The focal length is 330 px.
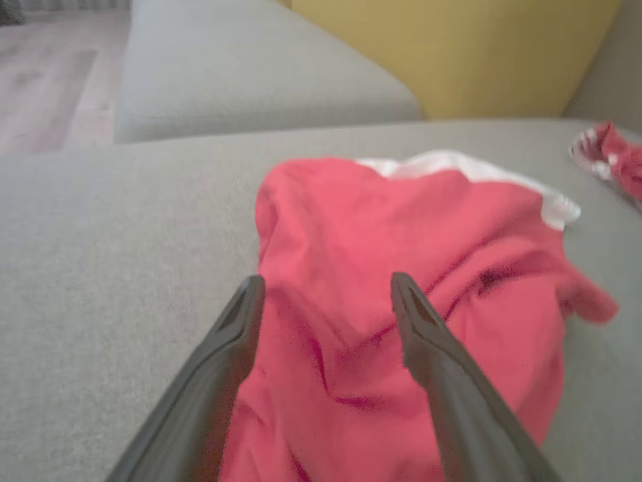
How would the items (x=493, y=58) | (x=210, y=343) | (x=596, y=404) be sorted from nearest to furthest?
(x=210, y=343), (x=596, y=404), (x=493, y=58)

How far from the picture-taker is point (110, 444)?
0.140 meters

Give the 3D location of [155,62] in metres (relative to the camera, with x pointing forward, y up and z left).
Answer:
(0.610, 0.328, 0.304)

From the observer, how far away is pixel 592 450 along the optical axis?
15.8 cm

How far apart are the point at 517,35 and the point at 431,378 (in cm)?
68.6

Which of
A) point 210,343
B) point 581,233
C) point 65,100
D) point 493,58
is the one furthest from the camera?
point 65,100

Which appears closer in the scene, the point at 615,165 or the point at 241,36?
the point at 615,165

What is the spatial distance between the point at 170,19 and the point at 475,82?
0.761 meters

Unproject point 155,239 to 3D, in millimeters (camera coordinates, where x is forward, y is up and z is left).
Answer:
(232, 1, 116)

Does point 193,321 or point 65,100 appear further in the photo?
point 65,100

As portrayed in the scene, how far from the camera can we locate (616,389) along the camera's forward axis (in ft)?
0.592

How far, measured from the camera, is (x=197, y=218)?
25.1 cm

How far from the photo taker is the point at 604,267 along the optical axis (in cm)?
24.6

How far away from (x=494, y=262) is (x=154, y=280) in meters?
0.198

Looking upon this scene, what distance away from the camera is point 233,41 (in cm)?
69.1

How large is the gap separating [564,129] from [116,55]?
2117 millimetres

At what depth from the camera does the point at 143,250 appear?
223 mm

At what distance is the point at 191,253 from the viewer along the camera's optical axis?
0.733 feet

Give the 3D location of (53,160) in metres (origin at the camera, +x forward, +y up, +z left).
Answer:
(0.319, 0.079, 0.262)

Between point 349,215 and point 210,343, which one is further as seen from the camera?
point 349,215

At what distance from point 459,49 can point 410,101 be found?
120 mm

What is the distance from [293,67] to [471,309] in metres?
0.598

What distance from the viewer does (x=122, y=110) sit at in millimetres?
521
